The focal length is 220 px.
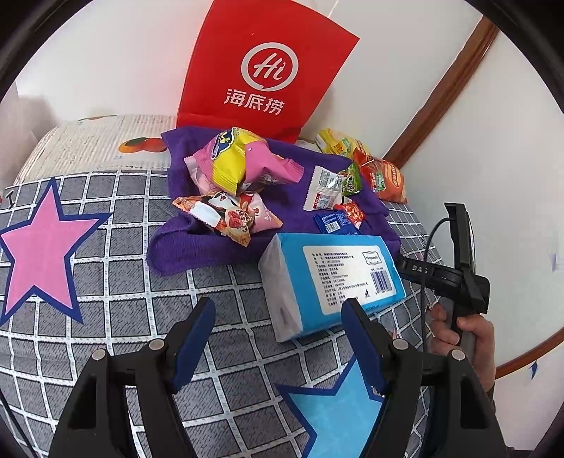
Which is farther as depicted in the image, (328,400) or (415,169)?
(415,169)

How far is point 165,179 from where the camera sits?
240 mm

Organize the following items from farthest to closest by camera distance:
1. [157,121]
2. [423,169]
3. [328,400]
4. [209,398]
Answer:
[423,169], [157,121], [328,400], [209,398]

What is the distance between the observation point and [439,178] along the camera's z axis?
0.54m

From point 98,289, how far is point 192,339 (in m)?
0.14

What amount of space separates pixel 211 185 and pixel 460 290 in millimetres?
301

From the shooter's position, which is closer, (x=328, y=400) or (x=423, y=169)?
(x=328, y=400)

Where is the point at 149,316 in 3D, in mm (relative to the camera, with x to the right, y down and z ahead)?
(-109, 61, 154)

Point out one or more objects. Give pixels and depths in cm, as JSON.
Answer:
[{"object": "purple towel", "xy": [197, 243], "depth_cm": 17.8}, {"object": "grey checked bedsheet", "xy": [106, 282], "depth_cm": 15.0}, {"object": "pink-and-yellow packet", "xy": [236, 162], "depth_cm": 17.7}, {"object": "blue tissue pack", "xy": [331, 278], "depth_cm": 18.5}, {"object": "white sachet", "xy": [323, 189], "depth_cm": 30.4}, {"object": "red paper bag", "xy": [264, 67], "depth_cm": 23.2}]

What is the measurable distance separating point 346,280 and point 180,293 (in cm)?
15.3

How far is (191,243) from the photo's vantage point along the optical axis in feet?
0.58

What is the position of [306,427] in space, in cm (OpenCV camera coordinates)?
(2.6, 16.7, 14.4)

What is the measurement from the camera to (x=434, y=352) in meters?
0.19

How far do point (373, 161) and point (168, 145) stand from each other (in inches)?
15.81

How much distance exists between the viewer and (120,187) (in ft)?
0.66

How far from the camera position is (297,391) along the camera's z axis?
0.548 feet

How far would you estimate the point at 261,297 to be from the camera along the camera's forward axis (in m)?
0.21

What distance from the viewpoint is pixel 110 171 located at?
0.21 metres
